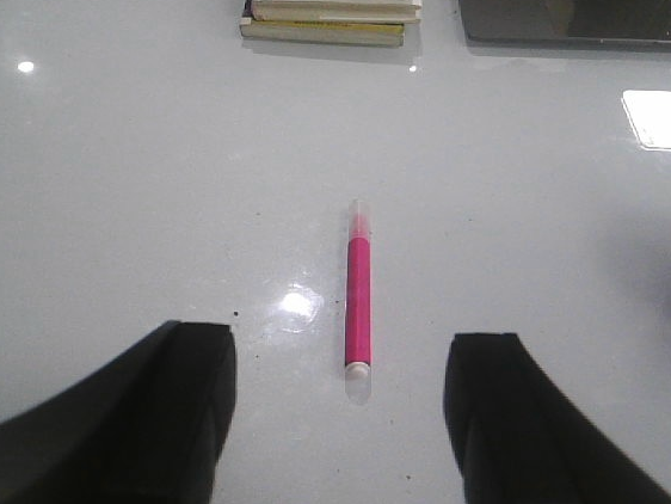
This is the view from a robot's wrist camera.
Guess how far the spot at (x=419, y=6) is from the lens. 53.2 centimeters.
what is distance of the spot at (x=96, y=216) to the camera 42.7 centimeters.
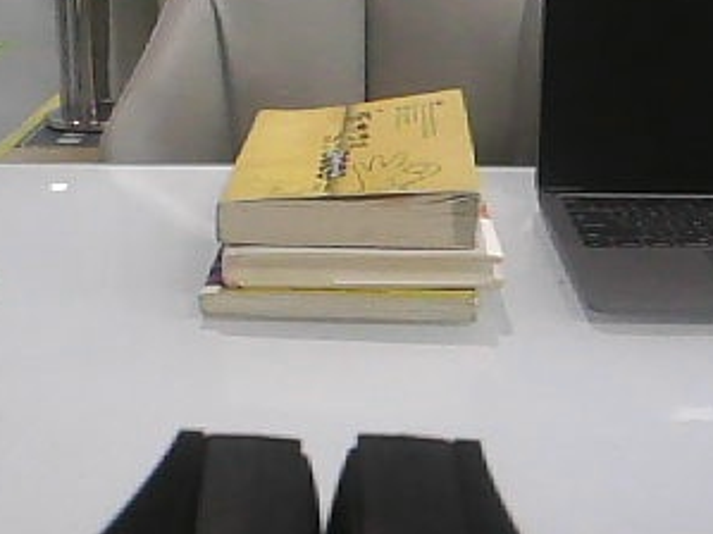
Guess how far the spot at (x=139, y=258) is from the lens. 74.4 centimeters.
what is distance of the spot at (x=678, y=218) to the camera 78.7 centimeters.
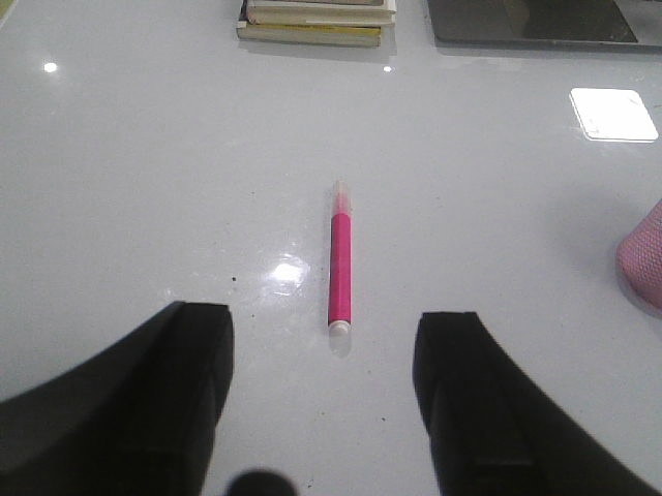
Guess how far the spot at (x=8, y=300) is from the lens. 36.2 centimeters.
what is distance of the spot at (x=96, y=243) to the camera 39.3 centimeters.
